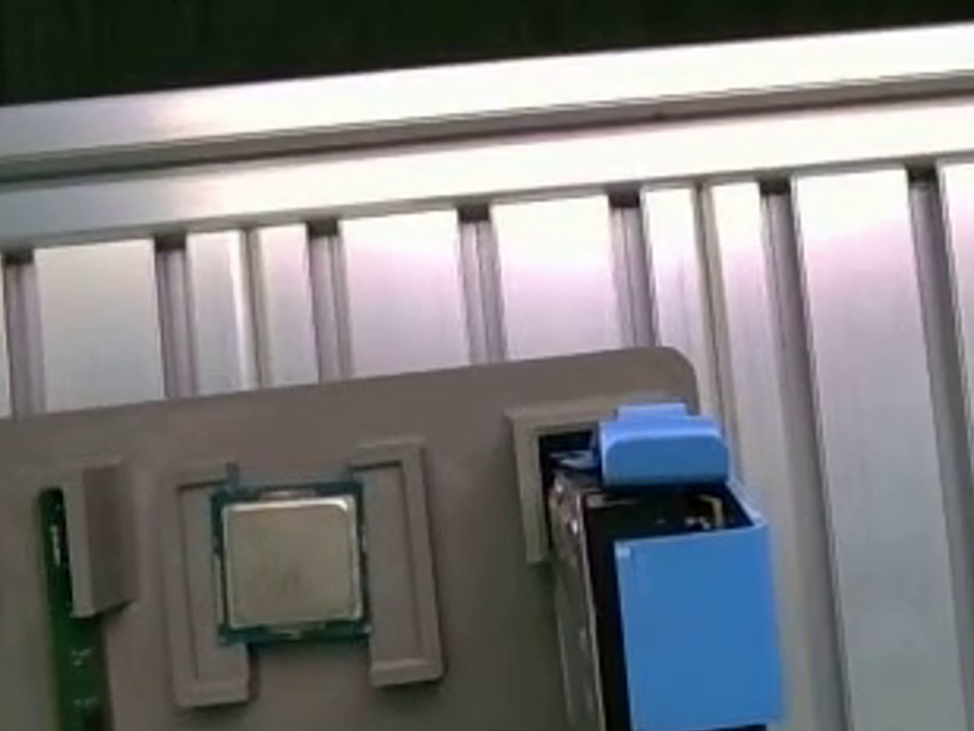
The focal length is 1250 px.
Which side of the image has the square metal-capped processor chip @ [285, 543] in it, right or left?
left

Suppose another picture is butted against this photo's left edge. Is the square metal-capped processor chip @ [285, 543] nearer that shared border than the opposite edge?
yes

